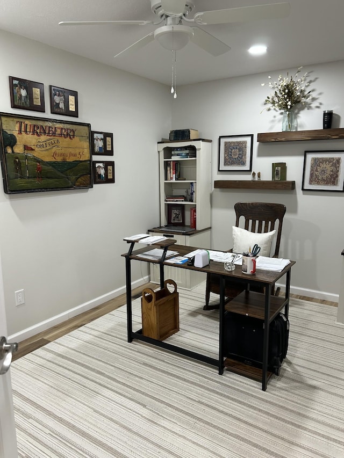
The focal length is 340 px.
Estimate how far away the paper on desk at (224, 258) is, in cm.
276.6
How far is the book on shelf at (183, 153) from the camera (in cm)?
434.4
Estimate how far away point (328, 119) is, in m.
3.51
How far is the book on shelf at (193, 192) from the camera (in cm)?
437.5
